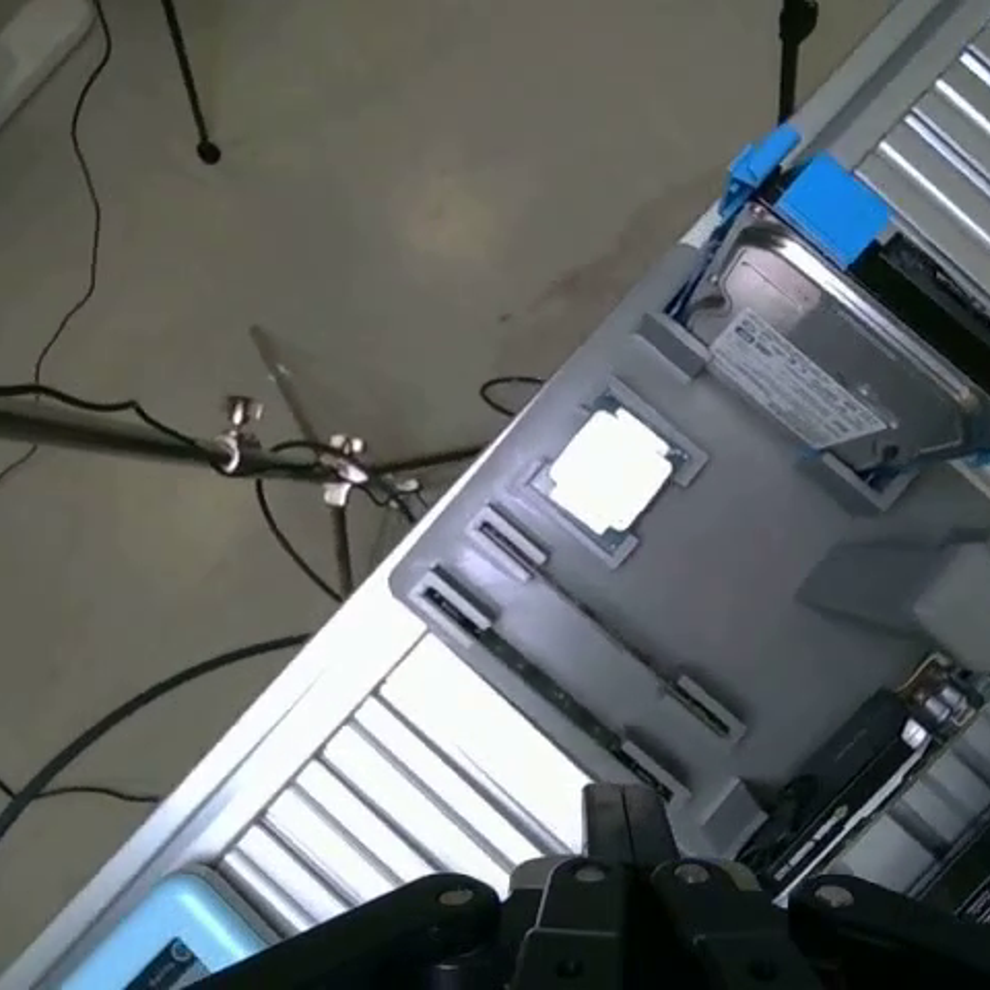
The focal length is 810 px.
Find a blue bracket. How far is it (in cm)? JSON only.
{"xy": [826, 205], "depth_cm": 21.3}
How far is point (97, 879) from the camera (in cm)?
36.4
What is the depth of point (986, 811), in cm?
35.8
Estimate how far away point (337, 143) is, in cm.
125.3
